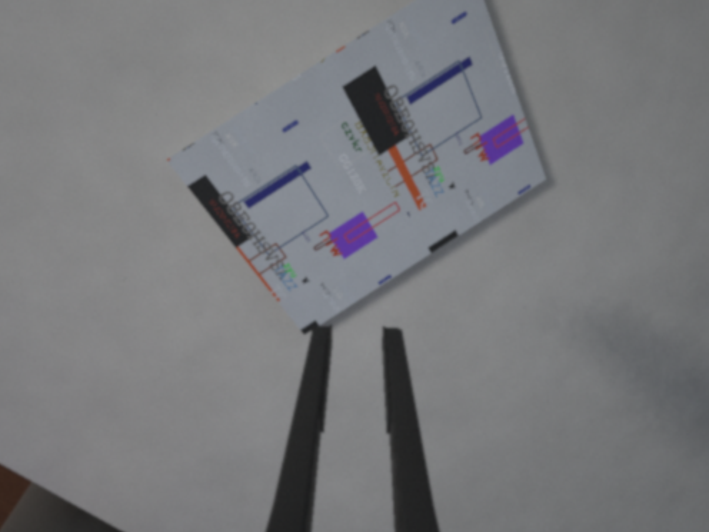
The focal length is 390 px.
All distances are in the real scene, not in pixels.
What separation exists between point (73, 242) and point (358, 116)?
17.5 centimetres

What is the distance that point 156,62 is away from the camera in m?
0.20

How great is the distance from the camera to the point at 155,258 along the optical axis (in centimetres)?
23.5

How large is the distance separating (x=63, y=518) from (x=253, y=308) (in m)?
0.22

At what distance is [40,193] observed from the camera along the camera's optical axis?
0.21 m

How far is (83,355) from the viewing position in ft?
0.81

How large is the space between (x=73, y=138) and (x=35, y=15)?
55 mm

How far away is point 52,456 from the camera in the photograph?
264 mm

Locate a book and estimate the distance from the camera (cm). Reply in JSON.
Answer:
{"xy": [369, 156], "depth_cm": 23.0}

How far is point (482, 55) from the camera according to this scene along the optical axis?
225 mm

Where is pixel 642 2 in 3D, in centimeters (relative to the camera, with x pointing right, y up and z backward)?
(18.2, 16.6, -24.4)

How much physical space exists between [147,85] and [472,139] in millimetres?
184

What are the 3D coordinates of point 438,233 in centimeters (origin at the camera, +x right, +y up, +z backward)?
(5.6, 2.1, -25.6)

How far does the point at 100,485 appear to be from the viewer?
0.913 ft

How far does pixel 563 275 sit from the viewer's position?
30.1 cm
